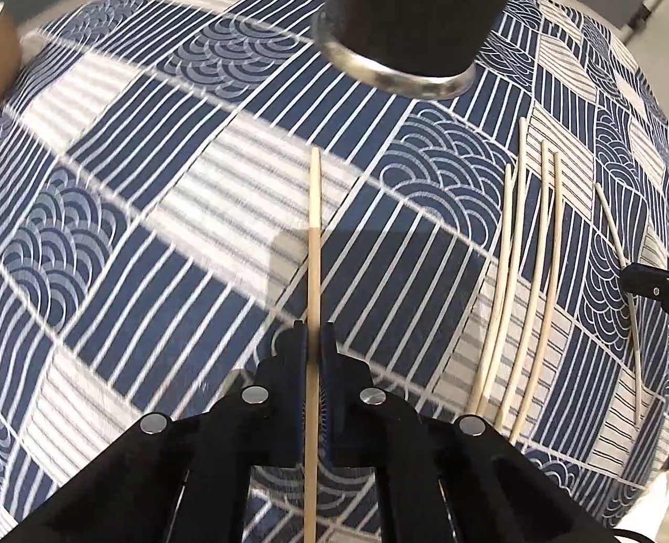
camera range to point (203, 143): 5.5 inches
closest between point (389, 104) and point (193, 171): Point (193, 171)
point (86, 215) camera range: 4.8 inches
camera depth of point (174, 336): 4.7 inches
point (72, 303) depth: 4.5 inches
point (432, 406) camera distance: 5.1 inches
